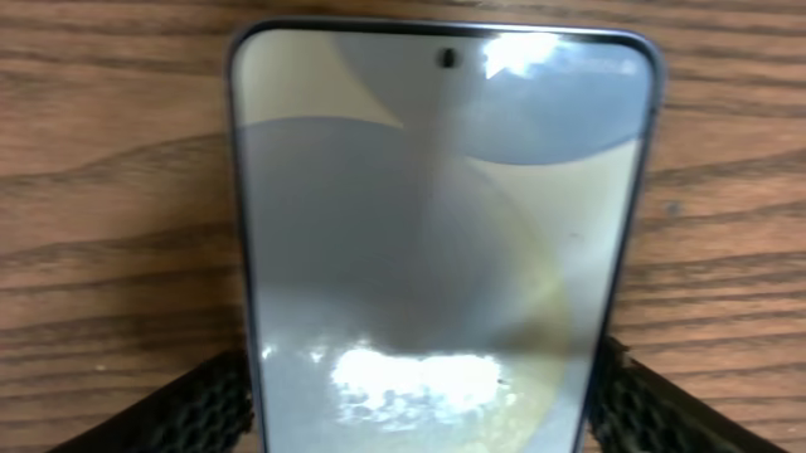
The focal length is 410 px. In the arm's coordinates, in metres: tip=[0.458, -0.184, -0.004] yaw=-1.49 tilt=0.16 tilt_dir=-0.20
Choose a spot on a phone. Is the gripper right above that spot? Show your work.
Phone: pixel (441, 140)
Spot straight below the gripper: (399, 372)
Offset right in the image ~ 0.006 m
Offset up in the image ~ 0.054 m
Image right, in the arm's axes = (cos(yaw), sin(yaw)) = (cos(-1.49), sin(-1.49)) = (0.081, -0.997)
Image up, in the arm's axes = (-sin(yaw), cos(yaw)) = (0.997, 0.081)
Move = offset right * image right + offset up * image up = 0.006 * (0.081, -0.997) + 0.054 * (0.997, 0.081) = (0.054, -0.002) m
New position = tip + move = (0.458, -0.184) + (0.054, -0.002) = (0.512, -0.186) m
Length of the move = sqrt(0.054**2 + (-0.002)**2) = 0.054 m
Lined up (within 0.02 m)? 0.054 >= 0.02, so no
